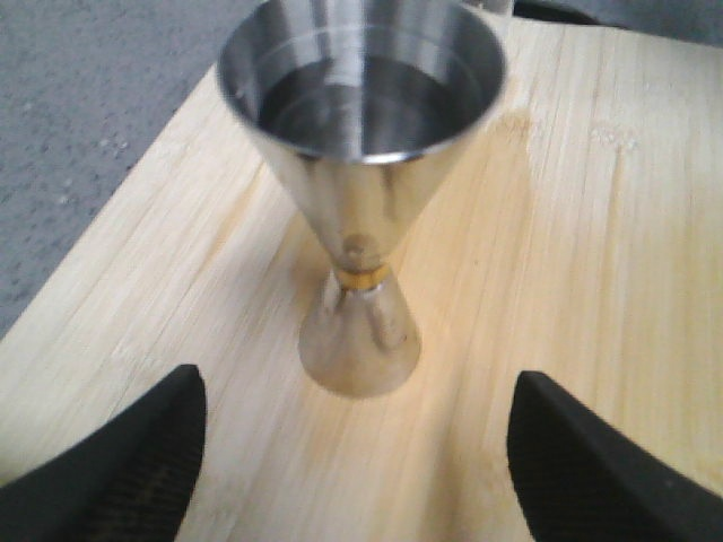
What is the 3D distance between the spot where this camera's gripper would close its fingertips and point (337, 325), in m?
0.055

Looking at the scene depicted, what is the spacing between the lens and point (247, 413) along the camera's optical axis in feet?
0.564

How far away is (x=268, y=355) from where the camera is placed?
0.183 m

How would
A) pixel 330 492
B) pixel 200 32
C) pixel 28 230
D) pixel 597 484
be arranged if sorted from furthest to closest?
pixel 200 32
pixel 28 230
pixel 330 492
pixel 597 484

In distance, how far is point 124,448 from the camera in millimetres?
80

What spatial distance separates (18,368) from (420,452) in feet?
0.422

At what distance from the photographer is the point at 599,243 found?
21.1cm

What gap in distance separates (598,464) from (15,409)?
0.167m

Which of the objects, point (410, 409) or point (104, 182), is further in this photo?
point (104, 182)

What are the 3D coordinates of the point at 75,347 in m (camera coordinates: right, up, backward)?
(-0.093, -0.032, -0.183)

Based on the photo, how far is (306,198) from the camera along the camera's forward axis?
0.331 ft

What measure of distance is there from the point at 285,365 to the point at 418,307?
1.95 inches

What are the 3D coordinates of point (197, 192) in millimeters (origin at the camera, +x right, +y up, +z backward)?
(-65, 22, -221)

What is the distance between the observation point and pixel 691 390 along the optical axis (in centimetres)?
17.9

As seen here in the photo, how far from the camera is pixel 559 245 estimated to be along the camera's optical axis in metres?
0.210

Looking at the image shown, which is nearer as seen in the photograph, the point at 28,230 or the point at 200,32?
the point at 28,230

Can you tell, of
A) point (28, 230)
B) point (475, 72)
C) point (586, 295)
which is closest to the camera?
point (475, 72)

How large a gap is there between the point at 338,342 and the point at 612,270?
0.105 meters

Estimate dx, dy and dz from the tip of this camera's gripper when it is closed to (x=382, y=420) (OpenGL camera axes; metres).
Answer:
(0.007, -0.020, -0.055)

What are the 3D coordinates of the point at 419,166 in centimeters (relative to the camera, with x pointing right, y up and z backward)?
(0.9, 1.3, -8.9)

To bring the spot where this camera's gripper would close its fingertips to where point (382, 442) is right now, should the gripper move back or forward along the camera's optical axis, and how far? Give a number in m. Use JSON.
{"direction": "forward", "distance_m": 0.051}

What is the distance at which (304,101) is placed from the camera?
112 mm

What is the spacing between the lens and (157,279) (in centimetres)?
19.8

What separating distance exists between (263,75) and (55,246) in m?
0.165

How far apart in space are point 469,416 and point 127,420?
0.113m

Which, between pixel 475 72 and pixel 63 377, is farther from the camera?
pixel 63 377

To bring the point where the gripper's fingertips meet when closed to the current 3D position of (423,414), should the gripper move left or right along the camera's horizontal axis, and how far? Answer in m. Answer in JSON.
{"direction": "right", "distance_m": 0.019}
